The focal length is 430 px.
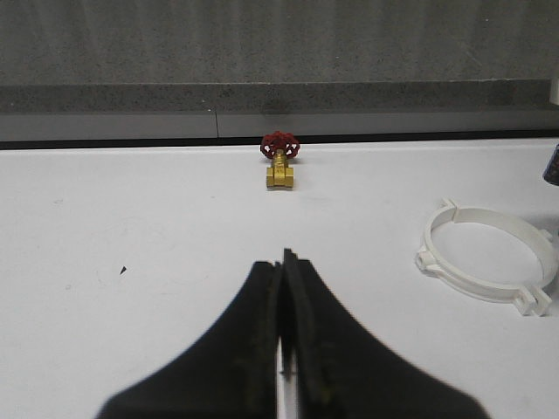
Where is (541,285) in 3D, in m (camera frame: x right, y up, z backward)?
(0.252, -0.092, -0.418)

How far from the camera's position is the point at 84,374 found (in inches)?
13.81

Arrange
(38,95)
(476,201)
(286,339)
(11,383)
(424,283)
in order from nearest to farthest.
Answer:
(286,339) < (11,383) < (424,283) < (476,201) < (38,95)

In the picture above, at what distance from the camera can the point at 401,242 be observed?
47.2cm

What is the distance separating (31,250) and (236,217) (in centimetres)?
21.9

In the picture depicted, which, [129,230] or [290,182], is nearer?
[129,230]

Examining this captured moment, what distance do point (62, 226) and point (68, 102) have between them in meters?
0.18

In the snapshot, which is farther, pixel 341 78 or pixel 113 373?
pixel 341 78

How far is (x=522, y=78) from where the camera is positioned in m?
0.56

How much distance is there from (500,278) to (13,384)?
44.6cm

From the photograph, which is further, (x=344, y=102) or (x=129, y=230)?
(x=344, y=102)

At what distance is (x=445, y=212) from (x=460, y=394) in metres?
0.45

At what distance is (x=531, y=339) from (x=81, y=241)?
0.45 metres

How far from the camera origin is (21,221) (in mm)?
495

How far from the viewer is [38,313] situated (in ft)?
1.30

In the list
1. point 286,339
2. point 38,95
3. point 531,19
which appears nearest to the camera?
point 286,339

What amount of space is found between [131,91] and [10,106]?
161 mm

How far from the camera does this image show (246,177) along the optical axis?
1.846ft

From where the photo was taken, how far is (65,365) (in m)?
0.36

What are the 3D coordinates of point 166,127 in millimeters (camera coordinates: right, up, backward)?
(-162, 90, -610)

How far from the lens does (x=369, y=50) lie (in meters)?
0.64

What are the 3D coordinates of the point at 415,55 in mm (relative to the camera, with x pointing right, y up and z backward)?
(196, 196, -626)

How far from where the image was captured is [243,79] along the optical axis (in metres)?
0.57
